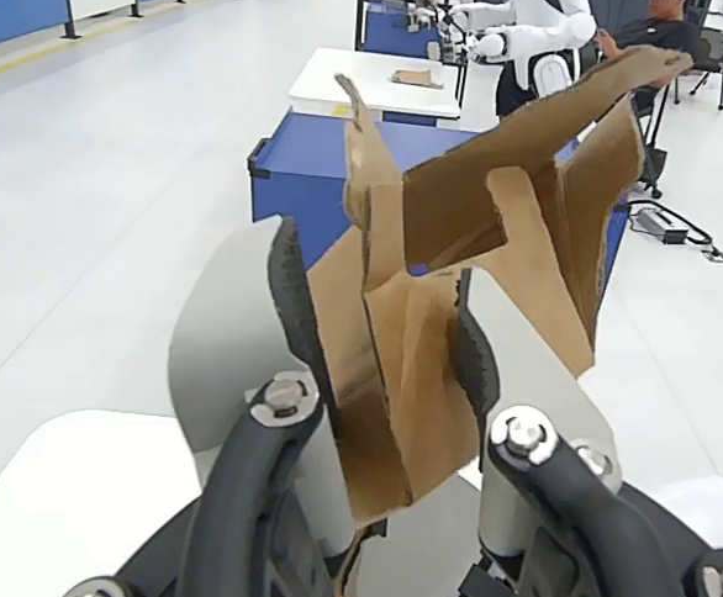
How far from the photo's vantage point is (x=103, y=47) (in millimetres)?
4970

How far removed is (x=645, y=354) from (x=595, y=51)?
3.961 feet

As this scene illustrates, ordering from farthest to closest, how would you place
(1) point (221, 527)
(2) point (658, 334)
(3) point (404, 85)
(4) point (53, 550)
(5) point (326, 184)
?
(3) point (404, 85), (2) point (658, 334), (5) point (326, 184), (4) point (53, 550), (1) point (221, 527)

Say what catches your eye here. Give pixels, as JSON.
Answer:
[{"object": "carton", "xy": [486, 214]}]

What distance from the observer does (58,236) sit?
7.718ft

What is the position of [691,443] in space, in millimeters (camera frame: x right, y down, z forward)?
(934, 415, 1573)

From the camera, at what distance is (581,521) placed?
77mm

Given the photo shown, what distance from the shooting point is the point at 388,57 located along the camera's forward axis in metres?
2.65

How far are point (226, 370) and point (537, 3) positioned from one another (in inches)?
90.19

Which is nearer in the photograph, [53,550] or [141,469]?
[53,550]

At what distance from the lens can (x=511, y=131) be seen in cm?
16.5

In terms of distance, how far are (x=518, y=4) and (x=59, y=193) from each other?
205.5 centimetres

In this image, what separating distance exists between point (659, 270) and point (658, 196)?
89.8 cm

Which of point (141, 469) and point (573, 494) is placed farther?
point (141, 469)

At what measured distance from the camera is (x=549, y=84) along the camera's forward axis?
2.21 metres

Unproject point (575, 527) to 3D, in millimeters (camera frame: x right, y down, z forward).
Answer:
(29, 31, 77)

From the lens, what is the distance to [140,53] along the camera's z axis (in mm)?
4878

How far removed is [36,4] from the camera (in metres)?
4.59
